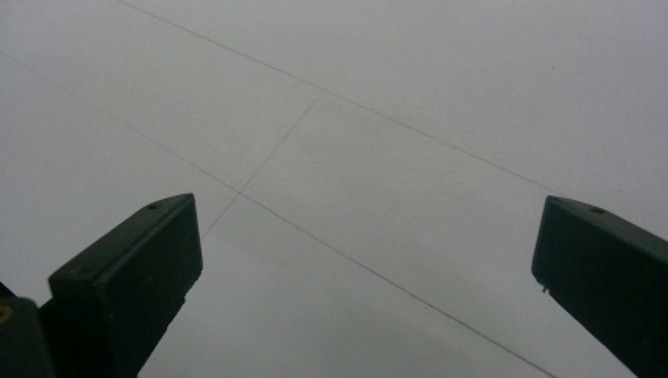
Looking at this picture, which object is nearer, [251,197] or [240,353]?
[240,353]

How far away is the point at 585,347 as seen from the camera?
0.159m

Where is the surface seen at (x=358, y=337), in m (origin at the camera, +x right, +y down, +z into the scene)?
(0.012, 0.073, 0.167)

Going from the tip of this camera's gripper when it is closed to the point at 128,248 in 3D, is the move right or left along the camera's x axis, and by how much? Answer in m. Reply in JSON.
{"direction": "left", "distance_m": 0.046}

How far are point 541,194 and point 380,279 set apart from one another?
0.105 metres

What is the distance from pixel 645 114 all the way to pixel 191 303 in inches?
11.59

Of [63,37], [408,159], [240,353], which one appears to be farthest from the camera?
[63,37]

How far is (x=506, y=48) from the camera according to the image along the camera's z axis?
24.8 cm

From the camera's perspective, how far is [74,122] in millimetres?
236

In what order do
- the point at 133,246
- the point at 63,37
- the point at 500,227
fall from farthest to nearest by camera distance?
the point at 63,37 > the point at 500,227 > the point at 133,246

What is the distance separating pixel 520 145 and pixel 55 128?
30.8 cm

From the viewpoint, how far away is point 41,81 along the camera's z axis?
256 millimetres

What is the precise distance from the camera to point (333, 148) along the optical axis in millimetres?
216

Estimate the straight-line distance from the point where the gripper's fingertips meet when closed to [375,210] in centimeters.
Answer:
8.5

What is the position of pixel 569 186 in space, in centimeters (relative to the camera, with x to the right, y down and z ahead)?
(13.6, -0.1, 19.6)

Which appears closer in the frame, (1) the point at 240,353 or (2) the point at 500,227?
(1) the point at 240,353

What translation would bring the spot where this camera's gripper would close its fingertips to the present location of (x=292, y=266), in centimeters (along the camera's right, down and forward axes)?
(-3.1, 3.5, 7.1)

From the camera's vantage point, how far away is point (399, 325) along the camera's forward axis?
0.551 ft

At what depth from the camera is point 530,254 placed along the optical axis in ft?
0.589

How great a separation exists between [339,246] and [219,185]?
8.3 cm

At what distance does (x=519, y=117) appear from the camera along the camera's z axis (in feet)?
0.720

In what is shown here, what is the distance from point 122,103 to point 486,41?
26.8cm

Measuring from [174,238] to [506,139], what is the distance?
0.202m

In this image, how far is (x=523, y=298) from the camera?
0.559 ft

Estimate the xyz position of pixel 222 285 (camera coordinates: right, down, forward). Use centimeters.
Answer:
(-5.8, 5.2, 18.1)

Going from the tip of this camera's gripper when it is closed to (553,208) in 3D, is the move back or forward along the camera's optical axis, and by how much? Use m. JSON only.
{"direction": "back", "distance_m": 0.023}

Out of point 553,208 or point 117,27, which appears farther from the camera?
point 117,27
